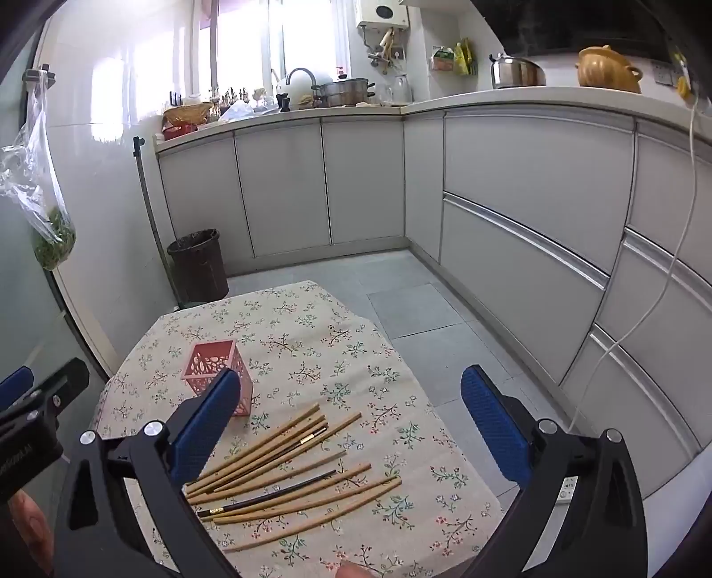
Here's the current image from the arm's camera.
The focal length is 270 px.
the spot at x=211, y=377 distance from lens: 0.317 meters.
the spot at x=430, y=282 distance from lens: 1.202 meters.
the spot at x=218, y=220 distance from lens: 1.197 meters.
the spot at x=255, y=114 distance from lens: 1.041 meters.
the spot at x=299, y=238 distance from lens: 1.353 meters.
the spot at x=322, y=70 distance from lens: 1.253 meters.
